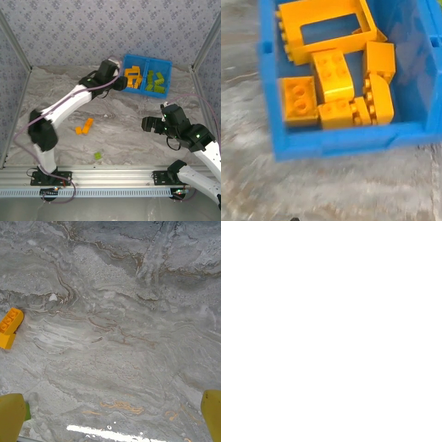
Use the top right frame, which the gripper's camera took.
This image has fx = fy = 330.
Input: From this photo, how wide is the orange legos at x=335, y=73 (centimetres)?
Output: around 3.3 cm
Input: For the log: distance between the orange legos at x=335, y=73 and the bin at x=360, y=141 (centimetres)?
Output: around 8.0 cm
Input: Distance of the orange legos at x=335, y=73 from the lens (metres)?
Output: around 0.341 m
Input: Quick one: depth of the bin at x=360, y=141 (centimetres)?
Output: around 30.7 cm
